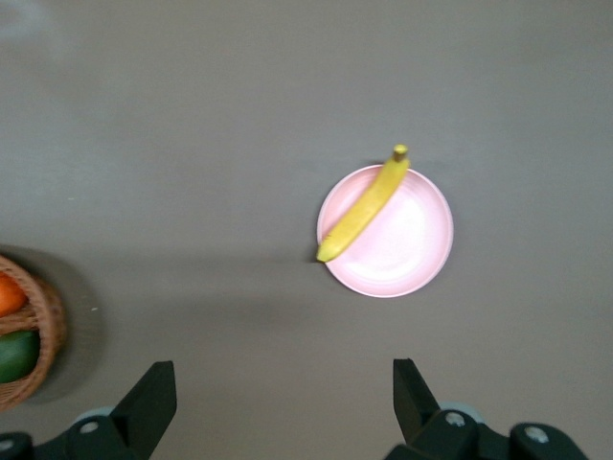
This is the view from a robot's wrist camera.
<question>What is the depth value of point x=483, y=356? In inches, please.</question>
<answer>around 22.7 inches</answer>
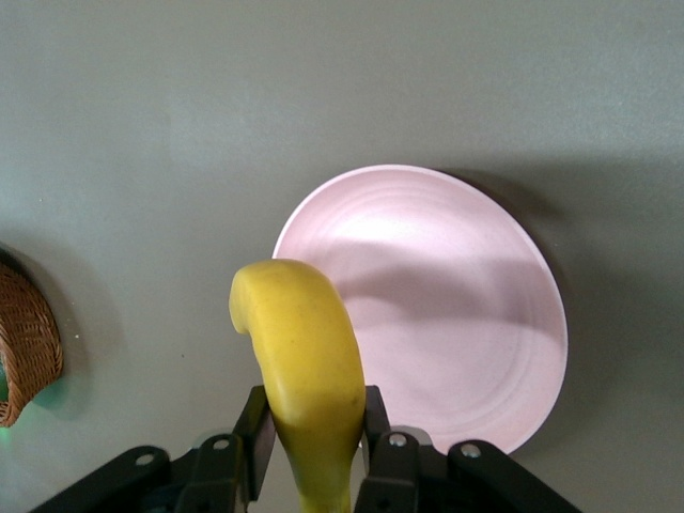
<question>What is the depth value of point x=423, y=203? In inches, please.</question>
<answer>around 9.8 inches</answer>
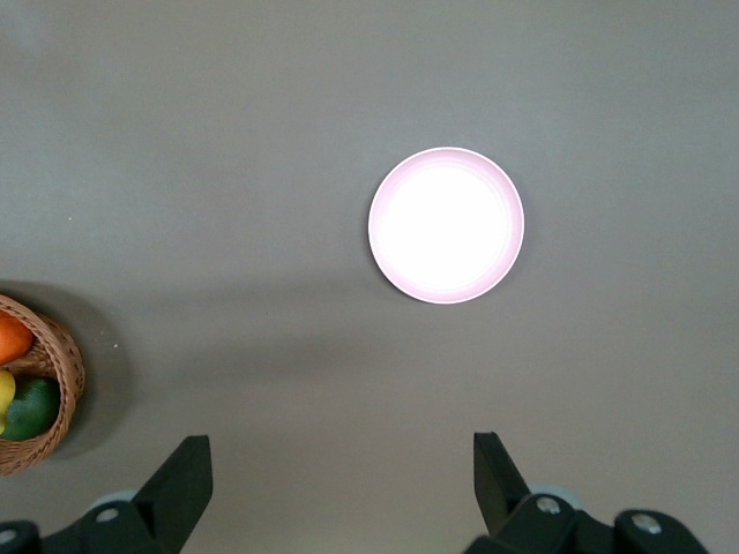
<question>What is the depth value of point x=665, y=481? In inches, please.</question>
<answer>around 25.2 inches</answer>
